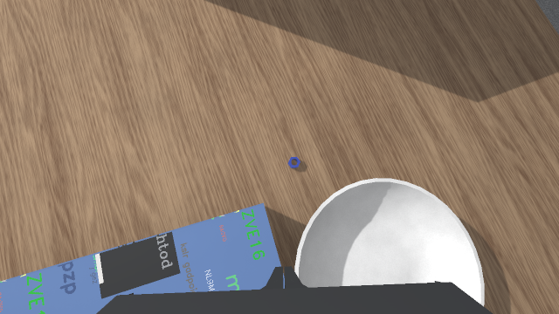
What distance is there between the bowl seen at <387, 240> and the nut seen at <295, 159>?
Approx. 4.2 inches

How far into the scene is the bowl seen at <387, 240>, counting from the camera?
Approx. 8.6 inches

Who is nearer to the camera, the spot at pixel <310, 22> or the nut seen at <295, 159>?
The nut seen at <295, 159>

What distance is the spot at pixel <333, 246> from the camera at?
Approx. 8.3 inches

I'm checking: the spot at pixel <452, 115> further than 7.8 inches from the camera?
Yep

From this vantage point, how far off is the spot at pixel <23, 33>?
Approx. 9.2 inches

